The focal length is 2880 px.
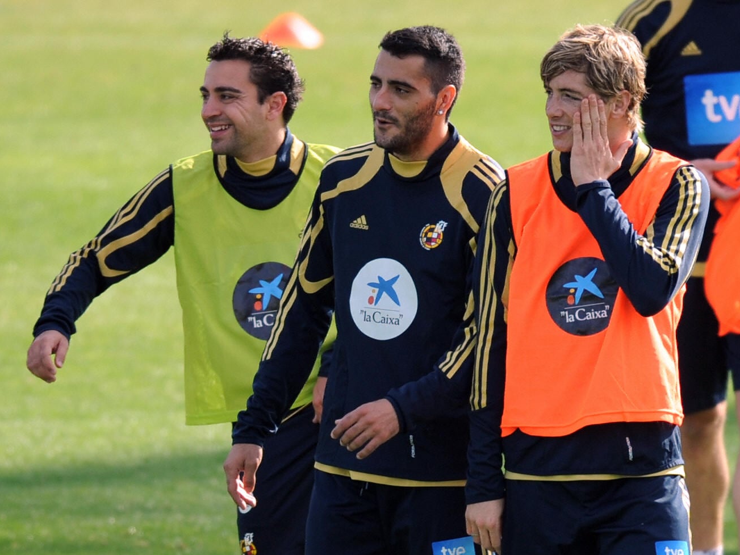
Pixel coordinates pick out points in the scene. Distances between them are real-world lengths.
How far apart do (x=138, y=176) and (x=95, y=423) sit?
2446 centimetres

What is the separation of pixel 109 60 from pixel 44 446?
44872mm

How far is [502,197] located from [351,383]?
3.86 feet

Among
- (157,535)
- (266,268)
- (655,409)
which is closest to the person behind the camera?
(655,409)

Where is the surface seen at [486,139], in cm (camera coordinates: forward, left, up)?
(5428, -220, 260)

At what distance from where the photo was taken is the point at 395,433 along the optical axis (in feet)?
28.5

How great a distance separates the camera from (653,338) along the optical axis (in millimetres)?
8150

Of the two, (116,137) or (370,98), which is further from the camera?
(116,137)

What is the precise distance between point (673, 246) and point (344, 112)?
50756 mm

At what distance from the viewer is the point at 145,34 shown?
236 feet

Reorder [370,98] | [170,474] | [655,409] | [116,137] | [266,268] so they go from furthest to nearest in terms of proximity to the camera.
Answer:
[116,137]
[170,474]
[266,268]
[370,98]
[655,409]

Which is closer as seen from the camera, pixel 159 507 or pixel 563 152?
pixel 563 152

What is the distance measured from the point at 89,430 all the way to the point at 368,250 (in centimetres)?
1397

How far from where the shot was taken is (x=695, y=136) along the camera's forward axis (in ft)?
39.7

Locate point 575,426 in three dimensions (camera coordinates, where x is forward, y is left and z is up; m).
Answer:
(8.06, -0.57, -0.42)

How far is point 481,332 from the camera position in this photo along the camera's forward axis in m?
8.57

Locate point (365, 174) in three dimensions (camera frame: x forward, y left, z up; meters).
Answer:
(9.71, 0.02, 0.35)

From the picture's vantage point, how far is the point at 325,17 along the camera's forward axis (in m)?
77.6

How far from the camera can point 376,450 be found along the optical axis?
934 cm

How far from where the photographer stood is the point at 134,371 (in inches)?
1103

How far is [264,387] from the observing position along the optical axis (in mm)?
9906

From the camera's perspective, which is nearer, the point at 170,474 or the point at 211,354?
the point at 211,354

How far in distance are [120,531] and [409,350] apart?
23.0 feet
